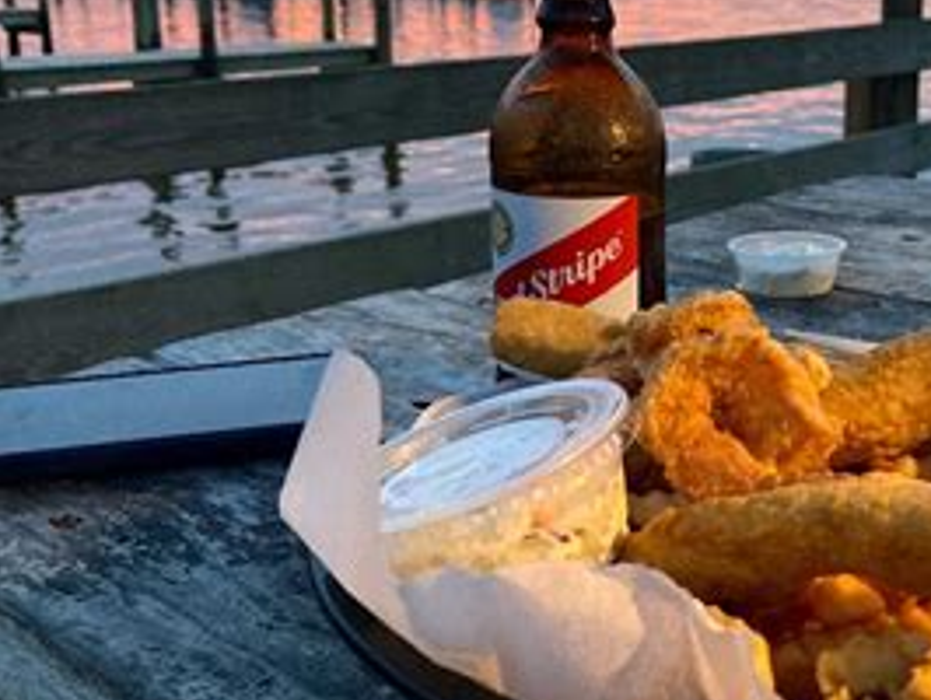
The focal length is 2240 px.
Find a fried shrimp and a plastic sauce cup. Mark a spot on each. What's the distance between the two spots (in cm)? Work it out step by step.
Fried shrimp: at (736, 414), depth ≈ 65.9 cm
Plastic sauce cup: at (509, 481), depth ≈ 59.6 cm
Gap in the image plane ≈ 6.1 cm
Depth gap = 65.9 - 59.6 = 6.3 cm
Total distance = sqrt(gap in the image plane^2 + depth gap^2) = sqrt(6.1^2 + 6.3^2) = 8.8 cm
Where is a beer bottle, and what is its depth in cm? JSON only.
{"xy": [579, 166], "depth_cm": 84.6}
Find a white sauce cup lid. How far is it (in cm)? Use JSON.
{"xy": [495, 449], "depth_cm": 62.7}
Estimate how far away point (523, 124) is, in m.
0.847
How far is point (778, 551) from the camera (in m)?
0.564
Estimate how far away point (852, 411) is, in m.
0.676
